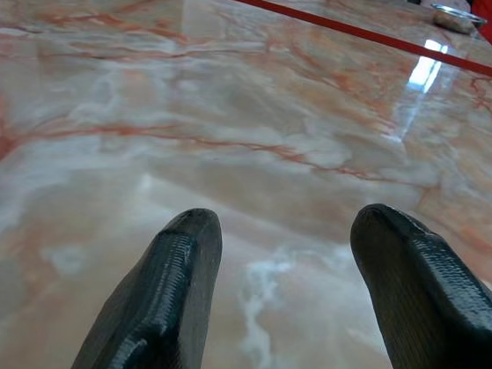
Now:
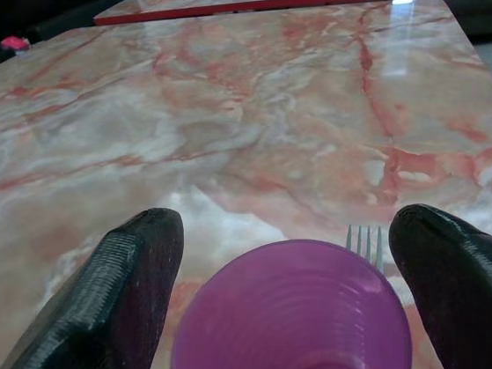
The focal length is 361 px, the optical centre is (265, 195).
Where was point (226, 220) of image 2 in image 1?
hidden
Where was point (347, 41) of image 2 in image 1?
[473, 103]
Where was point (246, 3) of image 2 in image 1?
[338, 23]
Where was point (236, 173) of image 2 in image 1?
[436, 218]
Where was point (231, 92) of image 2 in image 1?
[375, 113]
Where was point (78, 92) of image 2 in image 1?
[185, 47]
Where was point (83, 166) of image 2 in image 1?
[229, 141]
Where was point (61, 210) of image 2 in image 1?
[221, 193]
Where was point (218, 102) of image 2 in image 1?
[367, 120]
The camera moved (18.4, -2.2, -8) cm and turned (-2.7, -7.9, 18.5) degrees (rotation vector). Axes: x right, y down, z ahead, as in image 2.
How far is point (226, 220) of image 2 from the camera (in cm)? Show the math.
Same point in image 1: hidden, so can't triangulate
Depth by eye ~ 28.0 cm
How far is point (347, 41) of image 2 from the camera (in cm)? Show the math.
Same point in image 1: (473, 103)
Lens distortion: small
Corrected for the turn = (473, 103) rotated by (2.7, 7.9, -18.5) degrees = (500, -1)
Disparity in x = 500 - 347 = 153 px
Pixels from centre = 500 - 265 = 235 px
Depth = (focal length * move right - pixels from centre * move ahead) / disparity = (361 * 18.4 - 235 * (-8)) / 153 = (6642.4 - (-1880)) / 153 = 8522.4 / 153 = 55.7 cm
